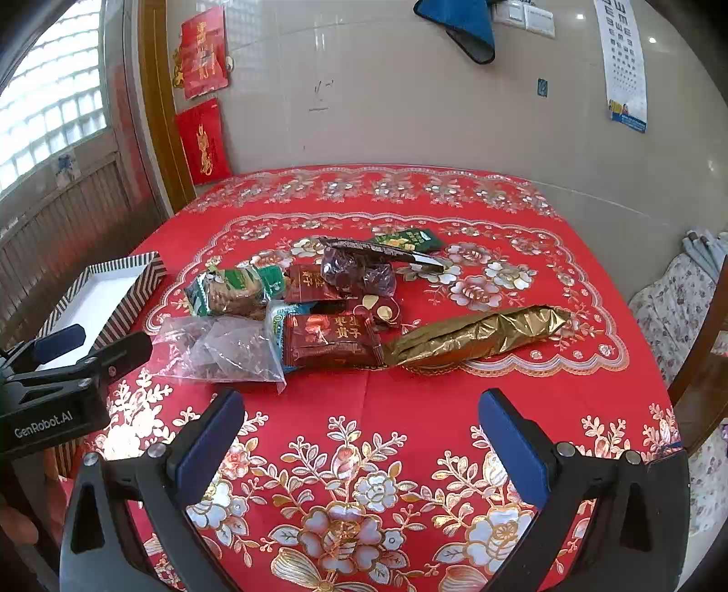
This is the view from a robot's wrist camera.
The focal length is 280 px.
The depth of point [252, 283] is 9.9 in.
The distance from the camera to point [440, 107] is 20.5 in.
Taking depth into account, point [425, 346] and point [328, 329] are 3.0 in apart.
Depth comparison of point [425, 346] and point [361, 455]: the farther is point [425, 346].
